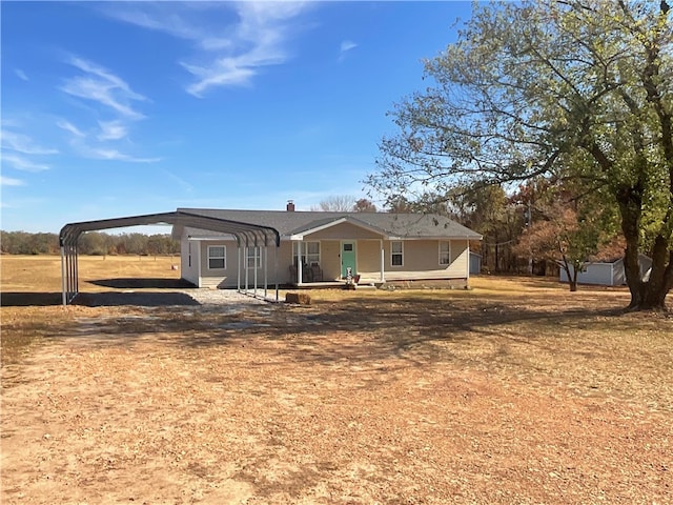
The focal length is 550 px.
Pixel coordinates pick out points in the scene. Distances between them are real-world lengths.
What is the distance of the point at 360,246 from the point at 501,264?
76.3 feet

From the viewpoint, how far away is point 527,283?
34406 mm

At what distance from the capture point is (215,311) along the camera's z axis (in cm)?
1409

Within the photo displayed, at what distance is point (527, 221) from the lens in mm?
40094

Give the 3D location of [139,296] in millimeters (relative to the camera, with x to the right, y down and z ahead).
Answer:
(-6660, 1474, 18516)

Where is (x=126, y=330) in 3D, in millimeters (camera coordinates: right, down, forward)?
(-4042, 1510, 10562)

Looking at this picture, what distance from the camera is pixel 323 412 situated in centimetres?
524

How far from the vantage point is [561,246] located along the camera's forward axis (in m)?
27.1

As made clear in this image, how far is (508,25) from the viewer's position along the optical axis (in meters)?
11.2

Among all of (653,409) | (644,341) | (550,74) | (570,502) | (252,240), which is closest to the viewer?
(570,502)

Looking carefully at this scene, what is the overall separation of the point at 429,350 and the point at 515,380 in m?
2.12

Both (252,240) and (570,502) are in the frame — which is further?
(252,240)

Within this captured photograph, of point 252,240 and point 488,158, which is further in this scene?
point 252,240

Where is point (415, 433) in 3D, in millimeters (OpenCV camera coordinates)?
(673, 1537, 4645)

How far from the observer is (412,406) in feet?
18.0

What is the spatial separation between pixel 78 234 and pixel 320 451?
15.8m

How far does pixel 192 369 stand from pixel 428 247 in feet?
67.2

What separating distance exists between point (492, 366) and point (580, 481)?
3786 mm

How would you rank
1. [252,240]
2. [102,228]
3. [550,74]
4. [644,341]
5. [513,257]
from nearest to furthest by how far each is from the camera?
[644,341] < [550,74] < [102,228] < [252,240] < [513,257]

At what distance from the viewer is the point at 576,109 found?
10578mm

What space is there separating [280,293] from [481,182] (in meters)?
10.0

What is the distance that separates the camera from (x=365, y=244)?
83.1 feet

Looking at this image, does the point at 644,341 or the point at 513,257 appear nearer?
the point at 644,341
